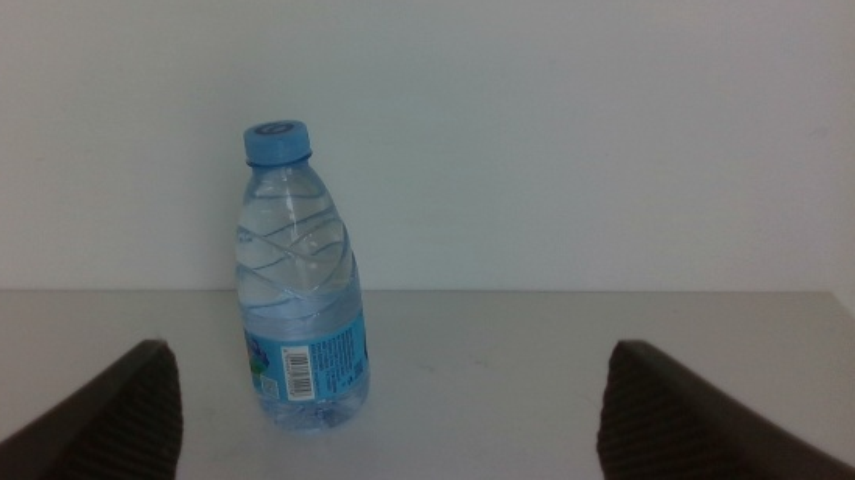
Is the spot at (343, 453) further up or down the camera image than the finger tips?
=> down
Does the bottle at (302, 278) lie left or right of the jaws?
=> left
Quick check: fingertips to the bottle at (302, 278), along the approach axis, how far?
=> 9.0in
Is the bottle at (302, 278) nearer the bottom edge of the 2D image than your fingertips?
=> no
